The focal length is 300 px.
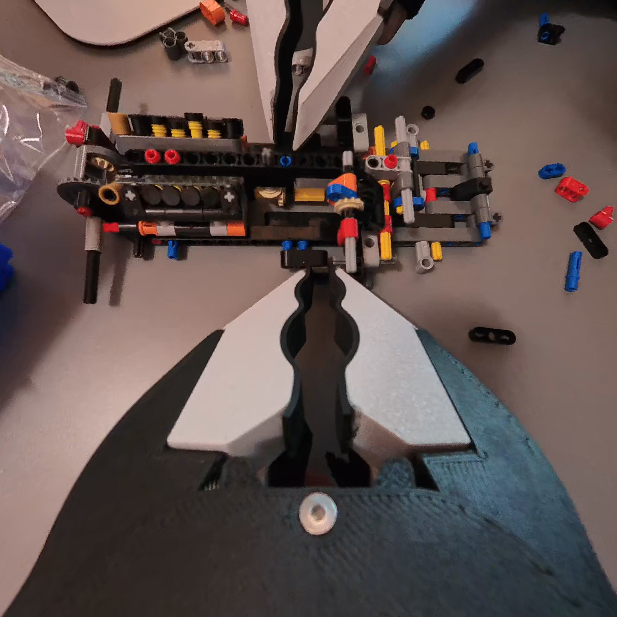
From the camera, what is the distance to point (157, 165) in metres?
0.13

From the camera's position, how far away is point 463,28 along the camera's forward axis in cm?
20.8

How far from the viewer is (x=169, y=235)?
0.14m

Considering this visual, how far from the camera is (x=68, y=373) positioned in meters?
0.14

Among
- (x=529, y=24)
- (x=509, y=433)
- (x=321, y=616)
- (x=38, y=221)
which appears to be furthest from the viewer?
(x=529, y=24)

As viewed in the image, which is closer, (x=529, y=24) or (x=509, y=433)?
(x=509, y=433)

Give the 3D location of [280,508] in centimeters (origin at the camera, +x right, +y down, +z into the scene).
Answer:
(-0.4, 3.3, 5.1)

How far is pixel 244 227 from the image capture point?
0.14 metres

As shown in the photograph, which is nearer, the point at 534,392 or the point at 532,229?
the point at 534,392

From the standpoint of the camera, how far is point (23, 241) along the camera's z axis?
0.15 meters

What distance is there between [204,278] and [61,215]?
79 millimetres

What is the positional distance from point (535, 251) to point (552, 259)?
0.42 inches

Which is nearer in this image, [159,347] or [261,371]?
[261,371]

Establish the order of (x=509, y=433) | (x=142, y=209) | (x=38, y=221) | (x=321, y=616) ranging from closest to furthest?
(x=321, y=616) → (x=509, y=433) → (x=142, y=209) → (x=38, y=221)

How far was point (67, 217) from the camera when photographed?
0.16 meters

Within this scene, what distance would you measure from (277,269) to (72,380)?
4.12 inches

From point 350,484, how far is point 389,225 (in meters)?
0.12

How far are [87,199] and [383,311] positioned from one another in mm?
133

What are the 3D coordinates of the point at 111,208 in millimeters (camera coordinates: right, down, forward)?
(-89, -46, 140)

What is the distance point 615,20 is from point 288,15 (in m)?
0.28

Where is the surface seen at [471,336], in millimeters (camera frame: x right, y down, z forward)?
(84, 14, 152)

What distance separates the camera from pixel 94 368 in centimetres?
14.2

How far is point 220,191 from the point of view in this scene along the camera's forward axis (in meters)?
0.13
